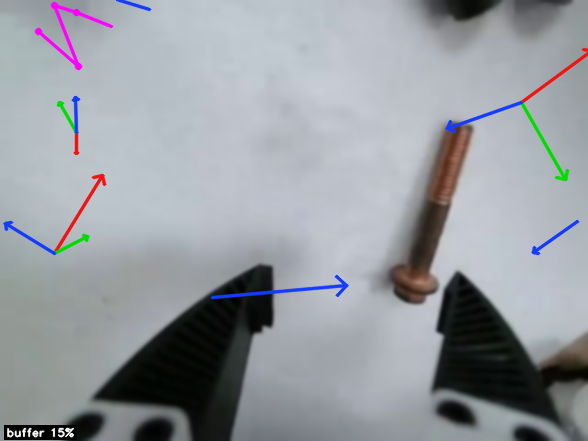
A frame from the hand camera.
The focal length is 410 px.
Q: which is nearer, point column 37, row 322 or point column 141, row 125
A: point column 141, row 125
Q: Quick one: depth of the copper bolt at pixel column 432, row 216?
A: 6.6 inches
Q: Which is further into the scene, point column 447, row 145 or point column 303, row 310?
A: point column 303, row 310
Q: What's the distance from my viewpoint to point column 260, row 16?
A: 5.1 inches
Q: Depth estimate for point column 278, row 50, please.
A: 5.4 inches
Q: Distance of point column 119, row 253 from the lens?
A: 6.4 inches
